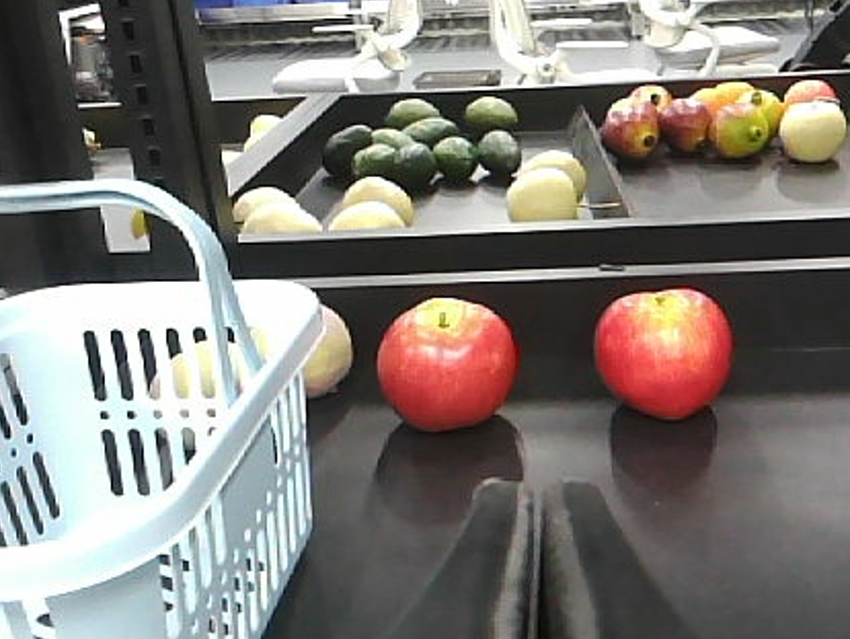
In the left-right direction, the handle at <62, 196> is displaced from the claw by 18.8 centimetres left.
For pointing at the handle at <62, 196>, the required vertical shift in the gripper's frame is down.
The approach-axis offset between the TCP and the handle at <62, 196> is 30.5 centimetres.
